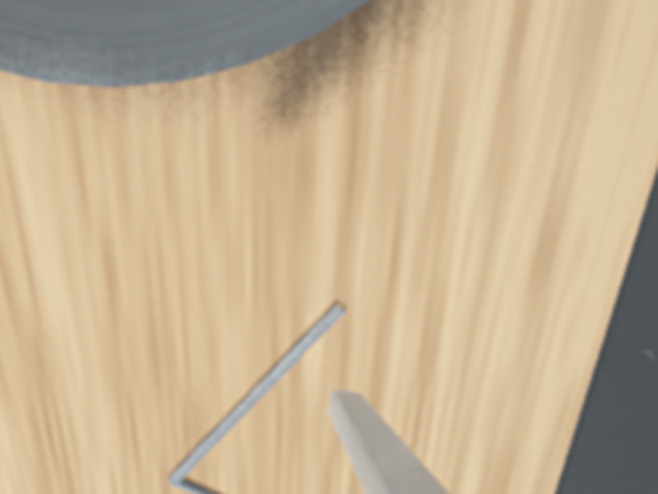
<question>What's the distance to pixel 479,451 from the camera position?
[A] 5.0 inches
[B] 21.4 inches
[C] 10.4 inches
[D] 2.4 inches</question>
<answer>C</answer>
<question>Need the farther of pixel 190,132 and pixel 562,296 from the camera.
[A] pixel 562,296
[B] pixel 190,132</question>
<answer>A</answer>
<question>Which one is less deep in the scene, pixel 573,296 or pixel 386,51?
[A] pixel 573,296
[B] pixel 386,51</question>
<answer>B</answer>
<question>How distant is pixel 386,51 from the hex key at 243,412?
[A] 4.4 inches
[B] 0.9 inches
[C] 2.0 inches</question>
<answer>A</answer>
